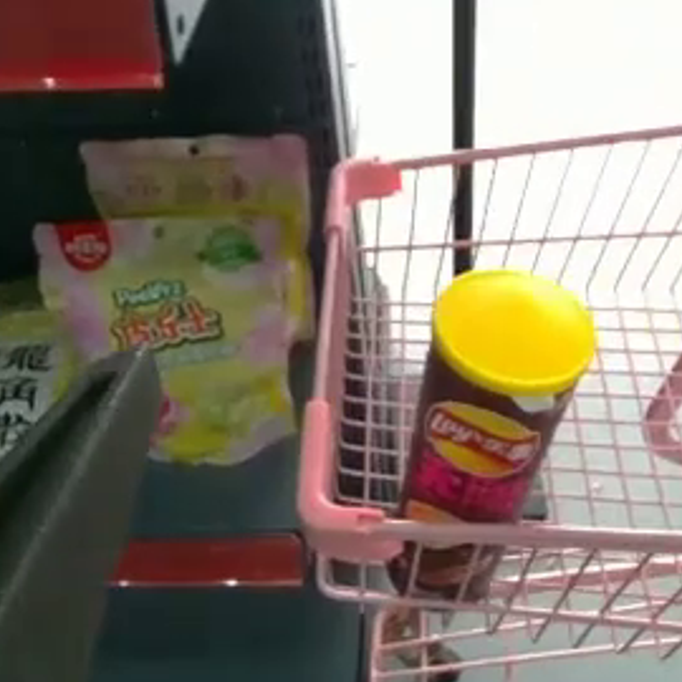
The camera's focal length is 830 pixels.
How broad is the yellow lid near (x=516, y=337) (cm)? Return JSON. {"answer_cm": 6.4}
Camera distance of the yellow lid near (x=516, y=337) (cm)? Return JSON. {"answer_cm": 33.3}
